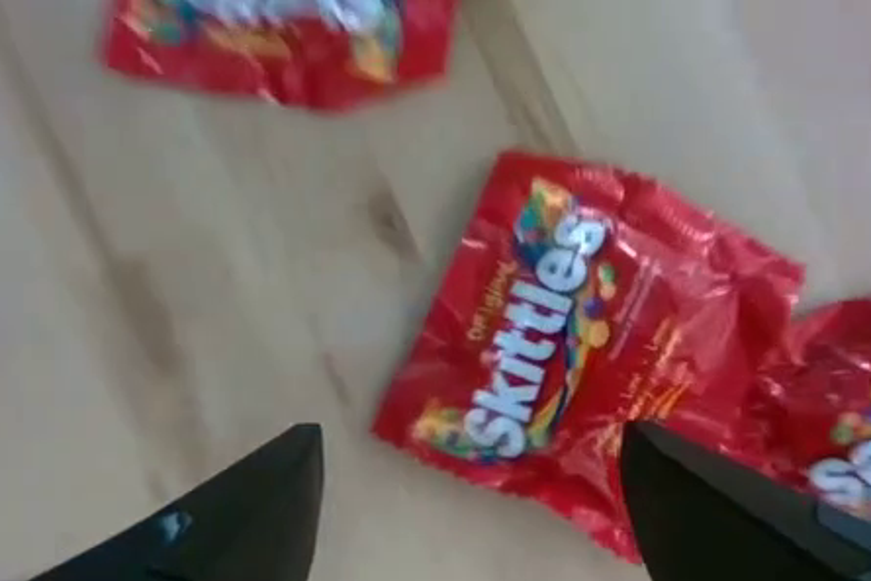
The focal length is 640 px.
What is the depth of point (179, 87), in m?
0.157
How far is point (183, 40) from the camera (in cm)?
15.2
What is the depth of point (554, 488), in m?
0.146
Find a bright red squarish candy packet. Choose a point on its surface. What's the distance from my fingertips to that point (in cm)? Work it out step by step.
Where the fingertips would meet: at (490, 457), depth ≈ 10.9 cm
Bright red squarish candy packet: at (611, 310), depth ≈ 14.0 cm
Ahead = object depth − fingertip depth = 14.0 − 10.9 = 3.1 cm
Right of the fingertips ≈ 3.0 cm
Down from the fingertips ≈ -2.7 cm
Total distance = √(ahead² + right² + down²) = √(3.1² + 3.0² + (-2.7)²) = 5.1 cm
